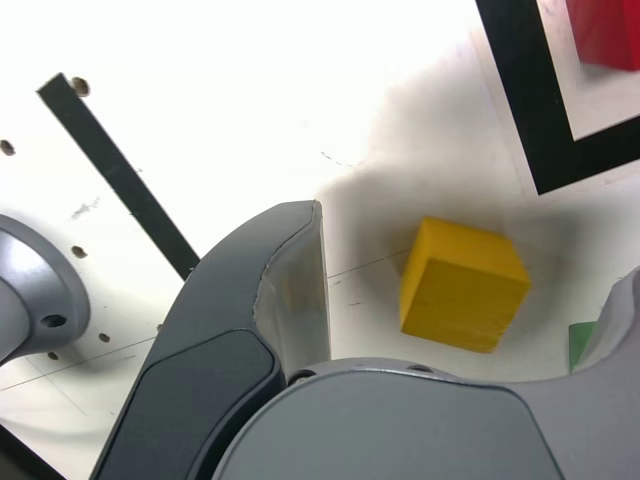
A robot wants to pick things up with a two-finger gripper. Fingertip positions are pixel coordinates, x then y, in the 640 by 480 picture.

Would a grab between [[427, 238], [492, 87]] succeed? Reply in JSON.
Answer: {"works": false, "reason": "finger_hits_object"}

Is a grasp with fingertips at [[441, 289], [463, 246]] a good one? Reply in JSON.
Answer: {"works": false, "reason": "too_narrow"}

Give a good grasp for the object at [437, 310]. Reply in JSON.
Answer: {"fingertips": [[365, 251], [542, 289]]}

